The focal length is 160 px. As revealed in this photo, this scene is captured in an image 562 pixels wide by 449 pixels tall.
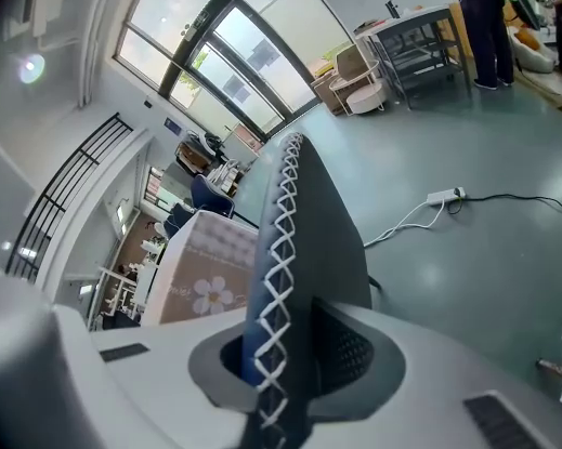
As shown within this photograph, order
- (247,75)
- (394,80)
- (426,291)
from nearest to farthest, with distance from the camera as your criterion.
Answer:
(426,291) < (394,80) < (247,75)

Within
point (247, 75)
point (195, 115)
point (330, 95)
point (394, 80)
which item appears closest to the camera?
point (394, 80)

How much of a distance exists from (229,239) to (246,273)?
0.606 feet

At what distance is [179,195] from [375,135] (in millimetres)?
5616

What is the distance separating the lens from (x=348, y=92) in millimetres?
1569

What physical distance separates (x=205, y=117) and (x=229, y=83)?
1.070 m

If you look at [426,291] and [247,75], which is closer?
[426,291]

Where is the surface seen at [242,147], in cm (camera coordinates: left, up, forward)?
(86.6, 164.0, 332.9)

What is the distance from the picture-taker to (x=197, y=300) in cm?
59.1

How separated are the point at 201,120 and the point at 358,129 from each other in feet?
12.204

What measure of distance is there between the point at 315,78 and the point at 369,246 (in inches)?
122.45

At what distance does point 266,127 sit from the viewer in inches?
133.09

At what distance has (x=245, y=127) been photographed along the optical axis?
11.125ft

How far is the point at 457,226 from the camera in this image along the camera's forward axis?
0.519 meters

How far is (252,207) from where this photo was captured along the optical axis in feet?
7.594

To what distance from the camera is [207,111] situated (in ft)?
10.659

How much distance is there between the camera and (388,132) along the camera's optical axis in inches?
45.02

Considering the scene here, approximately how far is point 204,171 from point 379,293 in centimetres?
427.7

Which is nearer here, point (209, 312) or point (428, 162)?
point (209, 312)

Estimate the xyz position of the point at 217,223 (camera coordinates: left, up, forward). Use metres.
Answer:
(0.296, 0.005, 0.746)

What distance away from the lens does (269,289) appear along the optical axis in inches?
2.98

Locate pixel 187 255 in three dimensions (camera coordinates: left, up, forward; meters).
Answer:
(0.375, -0.124, 0.620)

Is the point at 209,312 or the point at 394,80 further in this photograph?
the point at 394,80
